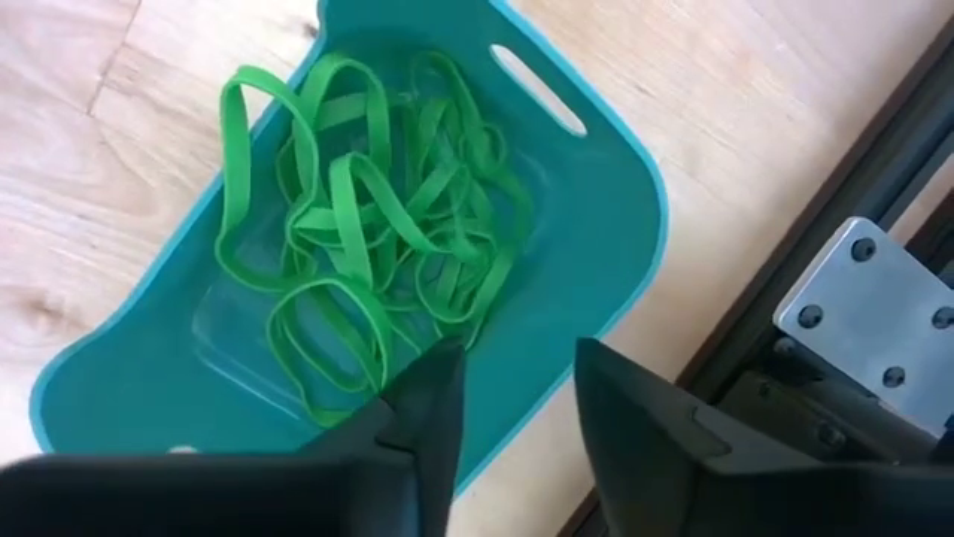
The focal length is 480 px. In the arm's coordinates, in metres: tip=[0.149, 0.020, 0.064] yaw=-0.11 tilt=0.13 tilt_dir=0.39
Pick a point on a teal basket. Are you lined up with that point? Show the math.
Teal basket: at (170, 381)
Going straight down, the gripper lands at: (489, 277)
Gap right in the picture ≈ -0.103 m
Gap up in the picture ≈ -0.029 m
Picture right, in the arm's axes = (cos(yaw), sin(yaw)) = (cos(-0.11), sin(-0.11)) = (0.994, -0.110)
Picture up, in the arm's axes = (-sin(yaw), cos(yaw)) = (0.110, 0.994)
Move = gap right * picture right + gap up * picture up = -0.103 * (0.994, -0.110) + (-0.029) * (0.110, 0.994) = (-0.106, -0.017) m
Target = tip + move = (0.149, 0.020) + (-0.106, -0.017) = (0.043, 0.003) m
Distance to move = sqrt((-0.106)^2 + (-0.017)^2) = 0.107 m
Lined up (within 0.02 m)? 0.107 >= 0.02, so no
